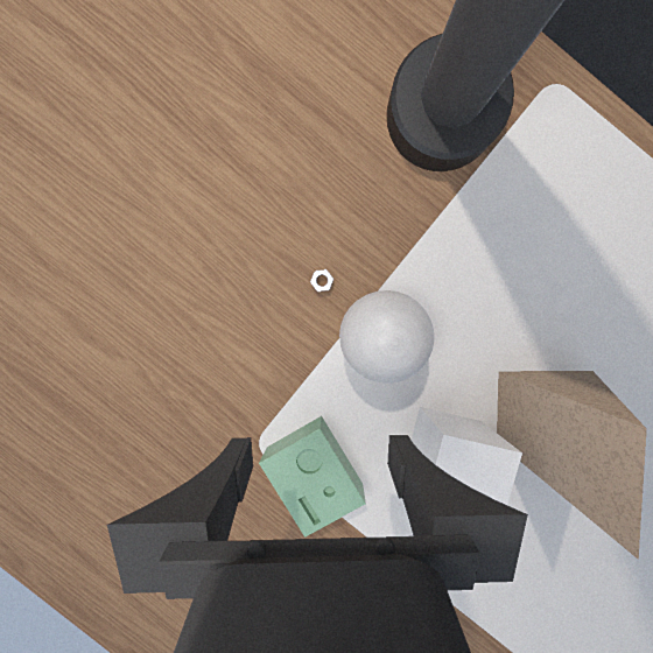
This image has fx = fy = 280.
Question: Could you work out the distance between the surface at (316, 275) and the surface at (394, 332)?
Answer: About 0.089 meters.

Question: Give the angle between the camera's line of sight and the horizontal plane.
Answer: About 86 degrees.

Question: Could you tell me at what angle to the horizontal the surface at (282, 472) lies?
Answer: About 0 degrees.

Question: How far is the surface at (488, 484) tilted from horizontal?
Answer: About 0 degrees.

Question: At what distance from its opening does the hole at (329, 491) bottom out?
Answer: About 0.005 meters.

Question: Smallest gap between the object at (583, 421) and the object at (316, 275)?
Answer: About 0.158 meters.

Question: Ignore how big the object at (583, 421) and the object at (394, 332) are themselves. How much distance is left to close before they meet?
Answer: About 0.073 meters.

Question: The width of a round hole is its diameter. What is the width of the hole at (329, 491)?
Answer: About 0.009 meters.

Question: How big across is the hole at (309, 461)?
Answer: About 0.020 meters.

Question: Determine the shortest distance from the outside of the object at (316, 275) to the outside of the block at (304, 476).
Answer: About 0.107 meters.

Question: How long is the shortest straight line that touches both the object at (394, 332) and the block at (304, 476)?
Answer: About 0.054 meters.

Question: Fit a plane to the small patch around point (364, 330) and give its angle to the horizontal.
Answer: About 36 degrees.

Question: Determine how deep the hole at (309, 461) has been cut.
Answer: About 0.004 meters.

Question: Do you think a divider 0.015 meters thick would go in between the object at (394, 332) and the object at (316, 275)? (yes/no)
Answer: Yes.

